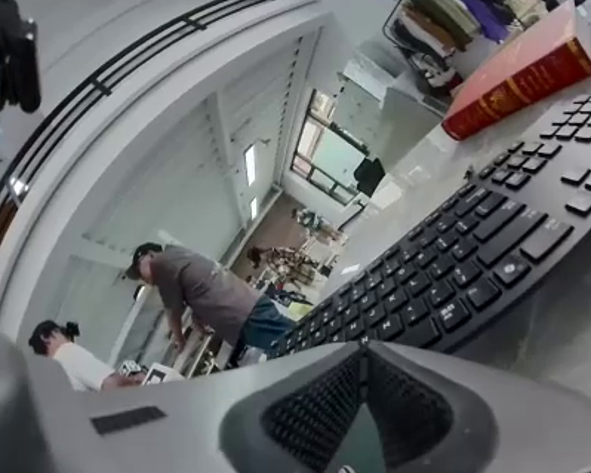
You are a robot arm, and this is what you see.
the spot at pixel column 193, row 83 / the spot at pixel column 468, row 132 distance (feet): 7.3
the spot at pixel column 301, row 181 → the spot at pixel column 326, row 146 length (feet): 3.2
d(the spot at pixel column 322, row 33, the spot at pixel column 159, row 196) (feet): 10.2
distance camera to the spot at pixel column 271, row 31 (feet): 6.6
